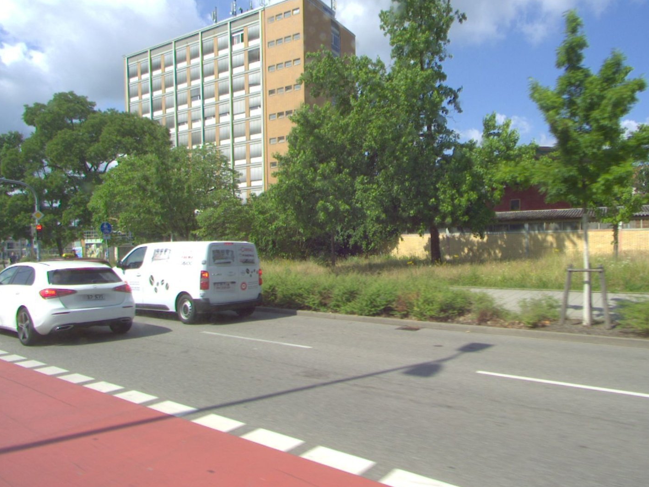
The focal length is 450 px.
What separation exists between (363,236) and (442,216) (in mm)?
13710

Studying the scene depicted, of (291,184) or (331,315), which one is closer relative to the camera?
(331,315)

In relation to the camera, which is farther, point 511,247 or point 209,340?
point 511,247

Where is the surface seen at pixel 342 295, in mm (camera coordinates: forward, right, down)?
(11386, 473, 1252)

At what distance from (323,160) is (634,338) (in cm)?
1759

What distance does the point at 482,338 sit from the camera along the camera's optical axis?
27.1 feet

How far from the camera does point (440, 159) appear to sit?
20354 millimetres

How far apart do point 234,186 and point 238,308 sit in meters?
22.3

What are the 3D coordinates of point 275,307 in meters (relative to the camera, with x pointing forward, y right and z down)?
(12.91, -1.36, 1.74)

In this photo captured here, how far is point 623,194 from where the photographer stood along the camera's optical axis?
7.42 meters

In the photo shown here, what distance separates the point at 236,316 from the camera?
1173 cm

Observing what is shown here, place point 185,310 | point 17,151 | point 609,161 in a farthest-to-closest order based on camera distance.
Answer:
point 17,151 → point 185,310 → point 609,161

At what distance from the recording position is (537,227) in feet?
90.4

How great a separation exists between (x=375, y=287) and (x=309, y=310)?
218 centimetres

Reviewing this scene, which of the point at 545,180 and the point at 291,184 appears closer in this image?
the point at 545,180

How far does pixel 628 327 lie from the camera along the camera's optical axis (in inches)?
304

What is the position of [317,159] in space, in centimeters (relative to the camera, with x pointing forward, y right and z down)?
(2304, -31, -405)

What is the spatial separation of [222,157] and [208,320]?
22.6 meters

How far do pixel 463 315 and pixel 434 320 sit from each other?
2.35 feet

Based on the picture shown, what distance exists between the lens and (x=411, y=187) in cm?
2017

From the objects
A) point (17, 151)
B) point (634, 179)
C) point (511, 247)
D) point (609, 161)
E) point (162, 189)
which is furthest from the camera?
point (17, 151)

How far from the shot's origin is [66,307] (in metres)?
8.32

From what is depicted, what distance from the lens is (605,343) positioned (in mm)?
7385
